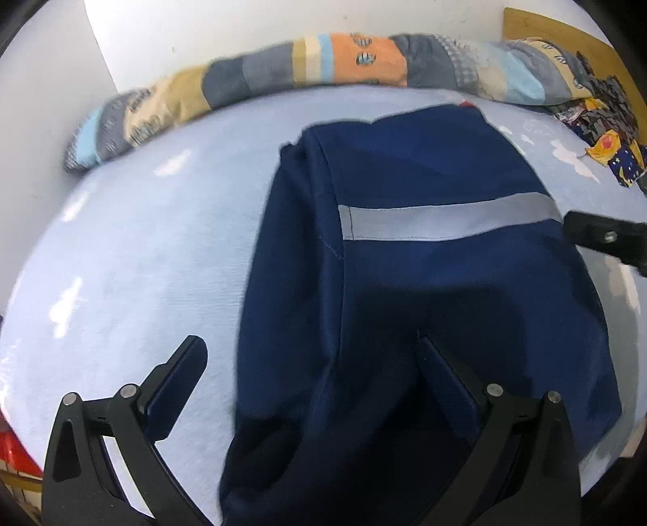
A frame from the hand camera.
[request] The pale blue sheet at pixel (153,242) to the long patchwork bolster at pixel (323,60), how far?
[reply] 48.9 cm
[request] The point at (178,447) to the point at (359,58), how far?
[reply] 66.0 cm
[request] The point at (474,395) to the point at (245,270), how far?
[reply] 17.4 cm
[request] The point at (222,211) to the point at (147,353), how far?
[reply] 15.7 cm
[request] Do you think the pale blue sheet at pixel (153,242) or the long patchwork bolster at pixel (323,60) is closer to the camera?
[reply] The pale blue sheet
